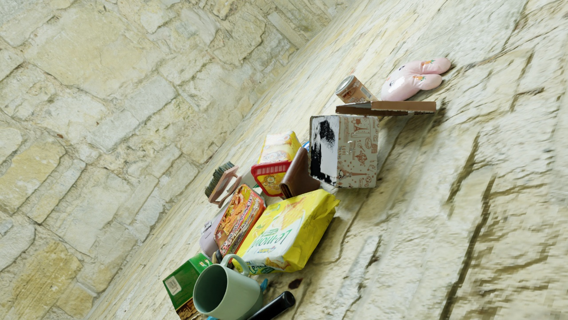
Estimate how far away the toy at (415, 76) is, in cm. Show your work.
Opposite edges: (381, 91), (451, 63)
Actual size parallel to the image plane ≈ 16.1 cm
Apparent size = sqrt((451 - 381)^2 + (91 - 63)^2) = 75 px
Focal length ≈ 410 px
Distance from the camera = focal length * actual size / apparent size = 410 * 16.1 / 75 = 88.0 cm
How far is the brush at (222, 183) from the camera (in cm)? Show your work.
Opposite edges: (236, 165), (209, 202)
Actual size parallel to the image plane ≈ 13.1 cm
Apparent size = sqrt((236 - 209)^2 + (202 - 165)^2) = 46 px
Distance from the camera = focal length * actual size / apparent size = 410 * 13.1 / 46 = 116.8 cm
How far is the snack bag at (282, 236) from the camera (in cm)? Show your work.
Opposite edges: (315, 190), (265, 274)
Actual size parallel to the image plane ≈ 19.0 cm
Apparent size = sqrt((315 - 265)^2 + (274 - 190)^2) = 98 px
Distance from the camera = focal length * actual size / apparent size = 410 * 19.0 / 98 = 79.5 cm
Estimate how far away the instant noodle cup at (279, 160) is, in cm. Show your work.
Opposite edges: (290, 130), (268, 195)
Actual size parallel to the image plane ≈ 16.1 cm
Apparent size = sqrt((290 - 268)^2 + (195 - 130)^2) = 69 px
Distance from the camera = focal length * actual size / apparent size = 410 * 16.1 / 69 = 95.7 cm
